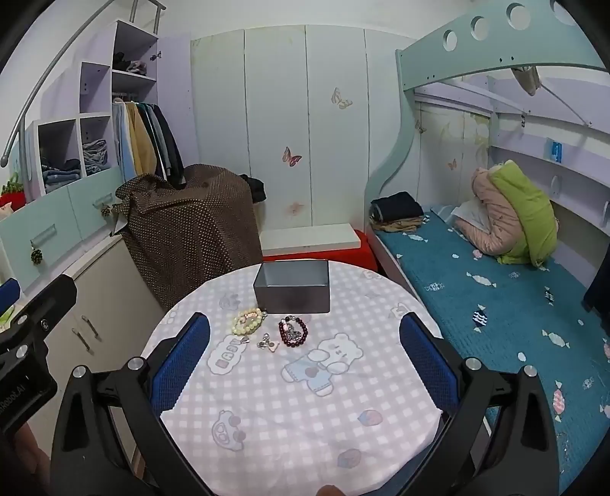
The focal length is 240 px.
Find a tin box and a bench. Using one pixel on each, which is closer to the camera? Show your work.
Tin box: pixel (292, 292), depth ≈ 42.9 cm
Bench: pixel (305, 439), depth ≈ 22.9 cm
Compare the depths: 22.9 < 42.9
Closer: bench
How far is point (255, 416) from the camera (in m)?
0.262
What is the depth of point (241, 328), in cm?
42.2
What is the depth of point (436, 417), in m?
0.221
